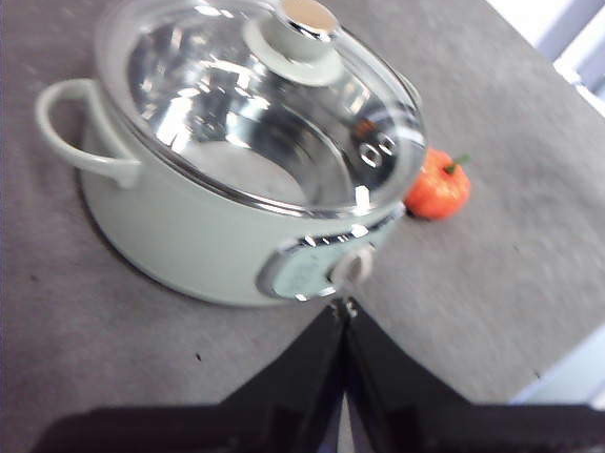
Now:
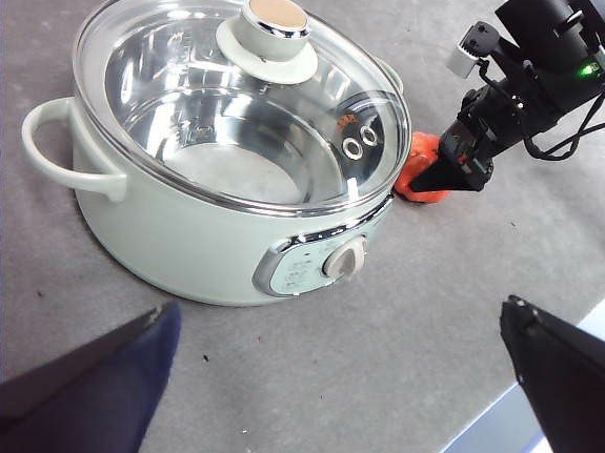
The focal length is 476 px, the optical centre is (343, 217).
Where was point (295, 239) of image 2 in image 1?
[303, 241]
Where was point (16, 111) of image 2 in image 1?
[26, 93]
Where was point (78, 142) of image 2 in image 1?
[92, 125]
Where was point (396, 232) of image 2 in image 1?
[399, 247]
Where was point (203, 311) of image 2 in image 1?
[200, 309]
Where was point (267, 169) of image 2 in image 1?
[276, 172]
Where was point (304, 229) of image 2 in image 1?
[313, 232]
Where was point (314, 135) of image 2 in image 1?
[326, 142]
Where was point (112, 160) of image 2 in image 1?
[126, 145]
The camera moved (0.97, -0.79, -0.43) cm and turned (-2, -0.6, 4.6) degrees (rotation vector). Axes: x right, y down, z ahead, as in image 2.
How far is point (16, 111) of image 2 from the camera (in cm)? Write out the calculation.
In image 1: (26, 93)
Lens distortion: small
With the camera's turn undone = (26, 93) rotated by (2, 0.6, -4.6) degrees = (21, 102)
Shift in y = 102 - 111 = -9 px, too small to triangulate
Depth: about 43.2 cm
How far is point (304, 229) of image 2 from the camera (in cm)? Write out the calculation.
In image 1: (313, 232)
Lens distortion: small
With the camera's turn undone = (313, 232) rotated by (2, 0.6, -4.6) degrees = (319, 218)
Shift in x = 319 - 304 = 15 px
Pixels from centre = 319 - 343 = -24 px
Depth = (focal length * move right - pixels from centre * move ahead) / shift = (476 * 0.97 - (-24) * (-0.43)) / 15 = (461.72 - 10.32) / 15 = 451.4 / 15 = 30.1 cm
